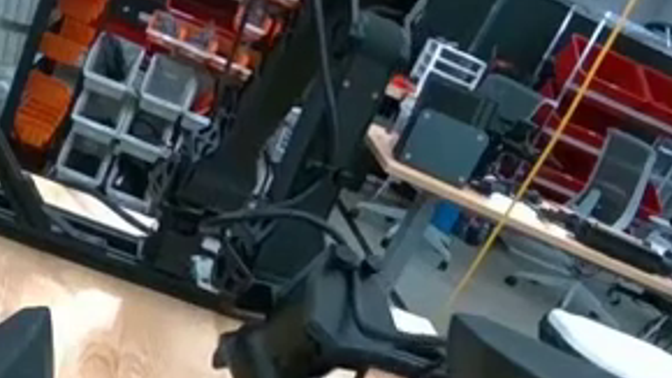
Depth of the spot at x=172, y=297 from the viewer in m? 0.752
For this image, determine the depth of the spot at x=161, y=133. Answer in m. 2.522
Please compute the straight-line distance between the spot at x=45, y=82 and the spot at x=381, y=351. Answer in m. 2.582
